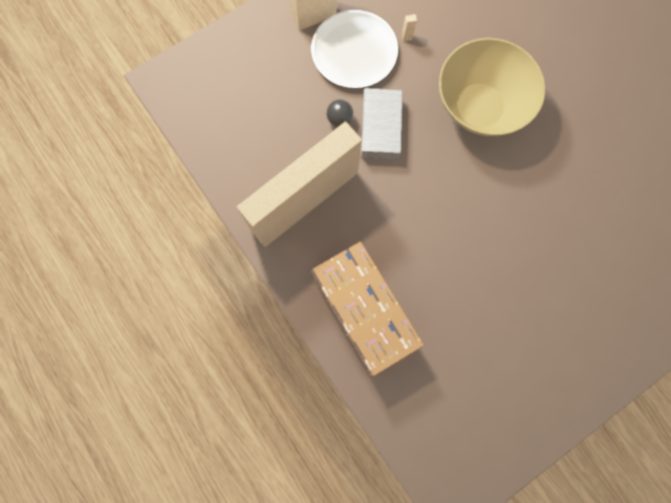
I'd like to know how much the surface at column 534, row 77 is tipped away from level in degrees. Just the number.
69
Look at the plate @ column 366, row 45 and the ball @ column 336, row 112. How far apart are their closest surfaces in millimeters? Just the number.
31
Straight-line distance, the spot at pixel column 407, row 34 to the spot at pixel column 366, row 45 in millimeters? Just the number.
68
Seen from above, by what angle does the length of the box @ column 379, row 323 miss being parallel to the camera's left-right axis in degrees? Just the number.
60
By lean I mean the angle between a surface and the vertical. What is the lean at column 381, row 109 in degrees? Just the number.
90
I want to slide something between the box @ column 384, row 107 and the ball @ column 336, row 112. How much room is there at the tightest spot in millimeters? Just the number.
15
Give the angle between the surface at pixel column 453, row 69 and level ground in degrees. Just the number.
58
